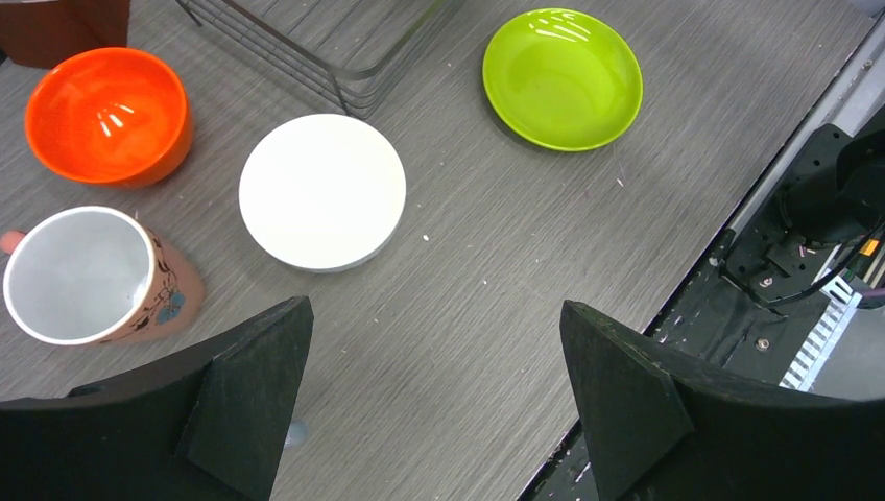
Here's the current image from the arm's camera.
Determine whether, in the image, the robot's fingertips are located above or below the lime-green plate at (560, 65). below
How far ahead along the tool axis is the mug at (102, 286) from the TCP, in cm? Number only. 10
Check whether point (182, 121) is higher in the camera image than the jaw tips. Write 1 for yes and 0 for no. 1
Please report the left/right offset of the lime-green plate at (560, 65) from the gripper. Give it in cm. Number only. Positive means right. 12
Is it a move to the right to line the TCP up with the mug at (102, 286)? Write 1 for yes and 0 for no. 0
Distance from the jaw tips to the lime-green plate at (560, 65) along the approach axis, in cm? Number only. 34
